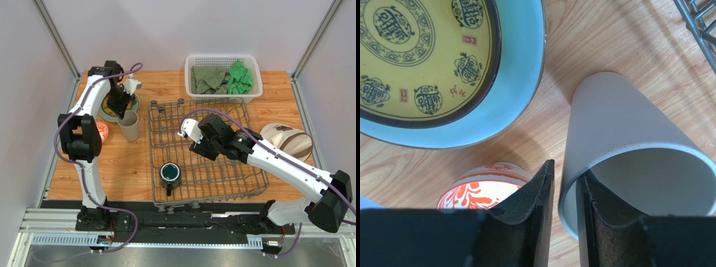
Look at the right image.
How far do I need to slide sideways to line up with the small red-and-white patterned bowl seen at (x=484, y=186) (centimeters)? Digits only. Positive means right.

-7.2

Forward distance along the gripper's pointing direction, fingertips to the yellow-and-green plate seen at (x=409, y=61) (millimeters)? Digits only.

73

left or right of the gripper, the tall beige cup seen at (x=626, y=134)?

right

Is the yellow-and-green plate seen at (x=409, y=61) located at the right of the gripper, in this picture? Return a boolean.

False

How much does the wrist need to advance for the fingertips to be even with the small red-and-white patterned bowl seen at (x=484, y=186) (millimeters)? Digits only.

21

